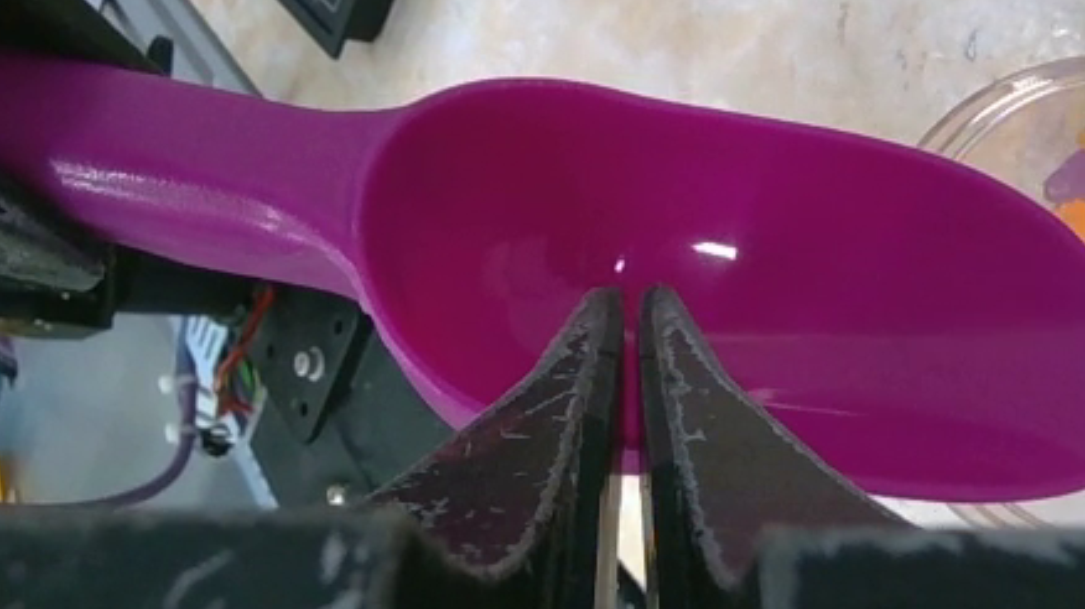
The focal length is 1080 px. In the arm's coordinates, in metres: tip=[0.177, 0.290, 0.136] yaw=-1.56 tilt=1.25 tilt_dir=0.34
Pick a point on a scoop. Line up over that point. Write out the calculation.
Scoop: at (910, 308)
Spot straight below the gripper: (772, 324)
Gap right in the image ~ 0.016 m
Gap up in the image ~ 0.002 m
Image right, in the arm's axes = (cos(yaw), sin(yaw)) = (cos(-1.56), sin(-1.56)) = (0.011, -1.000)
Image up, in the arm's axes = (-sin(yaw), cos(yaw)) = (1.000, 0.011)
Move = gap right * image right + gap up * image up = 0.016 * (0.011, -1.000) + 0.002 * (1.000, 0.011) = (0.002, -0.016) m
Target = tip + move = (0.177, 0.290) + (0.002, -0.016) = (0.179, 0.274) m
Distance to move = sqrt(0.002**2 + (-0.016)**2) = 0.016 m
Lined up before moving (within 0.02 m)? 0.016 < 0.02, so yes
